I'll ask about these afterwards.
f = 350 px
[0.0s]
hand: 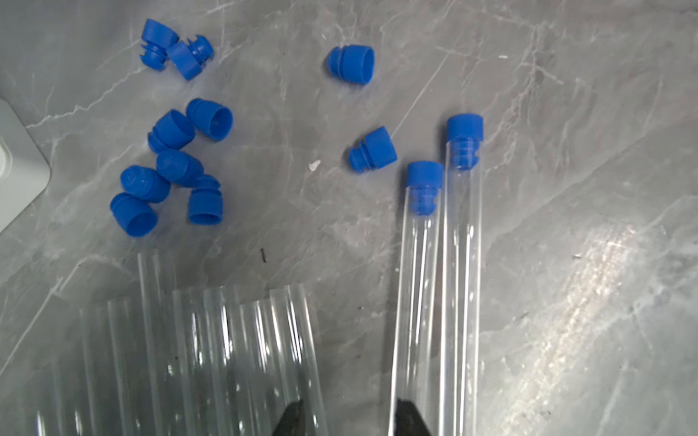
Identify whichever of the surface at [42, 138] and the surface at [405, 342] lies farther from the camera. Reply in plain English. When the surface at [42, 138] and the surface at [405, 342] are compared by camera distance, the farther is the surface at [42, 138].
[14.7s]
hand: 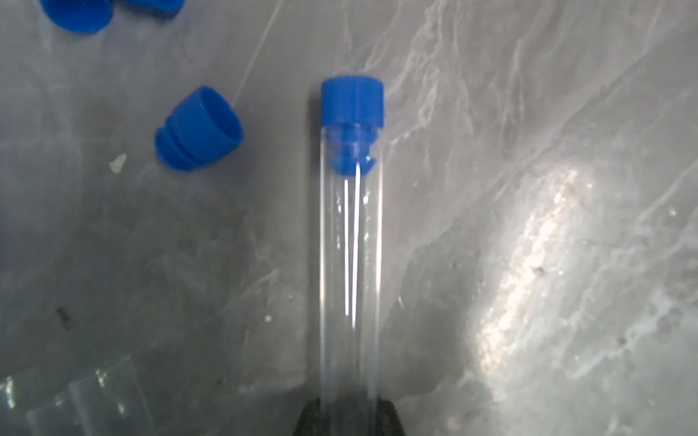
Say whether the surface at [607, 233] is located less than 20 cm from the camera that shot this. Yes
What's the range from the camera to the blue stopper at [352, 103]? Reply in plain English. The camera is separated from the blue stopper at [352, 103] by 8.8 cm.
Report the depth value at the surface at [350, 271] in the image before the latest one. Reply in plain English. The camera depth at the surface at [350, 271] in the image before the latest one is 16.2 cm.
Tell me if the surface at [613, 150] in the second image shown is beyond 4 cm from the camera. Yes
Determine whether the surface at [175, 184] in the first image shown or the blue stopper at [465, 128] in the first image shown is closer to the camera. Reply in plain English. Of the surface at [175, 184] in the first image shown and the blue stopper at [465, 128] in the first image shown, the camera is closer to the blue stopper at [465, 128] in the first image shown.
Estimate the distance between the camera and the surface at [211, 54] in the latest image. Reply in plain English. Seen from the camera, the surface at [211, 54] in the latest image lies at a depth of 10.0 cm.
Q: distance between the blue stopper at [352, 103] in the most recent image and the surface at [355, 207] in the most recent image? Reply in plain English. The segment joining the blue stopper at [352, 103] in the most recent image and the surface at [355, 207] in the most recent image has a length of 2.5 cm.
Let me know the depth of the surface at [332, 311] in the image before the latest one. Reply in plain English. The distance between the camera and the surface at [332, 311] in the image before the latest one comes out to 16.1 cm.
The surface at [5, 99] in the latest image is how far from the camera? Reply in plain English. The distance between the lens and the surface at [5, 99] in the latest image is 10.9 cm.
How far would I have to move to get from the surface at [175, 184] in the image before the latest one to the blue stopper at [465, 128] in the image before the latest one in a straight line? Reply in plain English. The vector from the surface at [175, 184] in the image before the latest one to the blue stopper at [465, 128] in the image before the latest one has a length of 14.4 cm.
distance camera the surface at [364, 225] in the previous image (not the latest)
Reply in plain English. In camera coordinates, the surface at [364, 225] in the previous image (not the latest) has a depth of 16.4 cm.
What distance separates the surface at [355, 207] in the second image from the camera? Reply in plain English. The surface at [355, 207] in the second image is at a depth of 9.7 cm.
